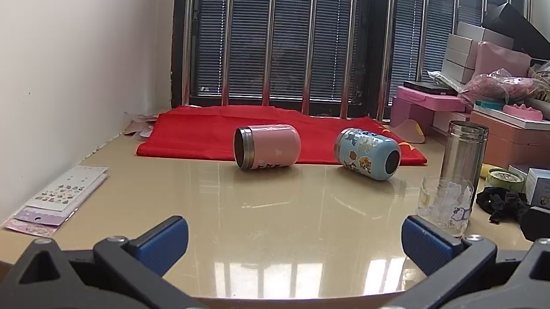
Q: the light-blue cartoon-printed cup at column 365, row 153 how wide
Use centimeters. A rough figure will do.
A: That'd be about 7 cm.
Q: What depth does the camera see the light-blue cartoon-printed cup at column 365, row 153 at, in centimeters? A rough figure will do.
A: 60 cm from the camera.
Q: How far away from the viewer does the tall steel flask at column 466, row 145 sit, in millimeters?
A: Looks like 432 mm.
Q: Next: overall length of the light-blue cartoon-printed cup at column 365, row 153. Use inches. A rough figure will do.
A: That's around 5 in.
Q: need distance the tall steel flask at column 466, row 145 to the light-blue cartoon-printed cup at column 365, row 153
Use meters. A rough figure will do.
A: Looks like 0.20 m.
